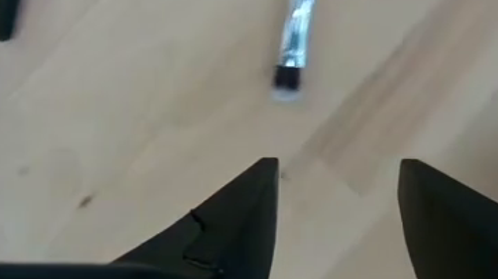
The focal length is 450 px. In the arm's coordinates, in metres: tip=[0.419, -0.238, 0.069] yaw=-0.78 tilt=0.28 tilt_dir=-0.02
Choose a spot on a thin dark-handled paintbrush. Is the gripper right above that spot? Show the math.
Thin dark-handled paintbrush: at (296, 31)
Going straight down, the gripper lands at: (286, 120)
Gap right in the picture ≈ 0.003 m
Gap up in the picture ≈ 0.035 m
Picture right, in the arm's axes = (cos(yaw), sin(yaw)) = (cos(-0.78), sin(-0.78)) = (0.711, -0.703)
Picture up, in the arm's axes = (-sin(yaw), cos(yaw)) = (0.703, 0.711)
Move = gap right × picture right + gap up × picture up = 0.003 × (0.711, -0.703) + 0.035 × (0.703, 0.711) = (0.027, 0.023) m
Goal = tip + move = (0.419, -0.238) + (0.027, 0.023) = (0.446, -0.215) m
Distance to move = √(0.027² + 0.023²) = 0.035 m
Lined up (within 0.02 m)? 0.035 ≥ 0.02, so no
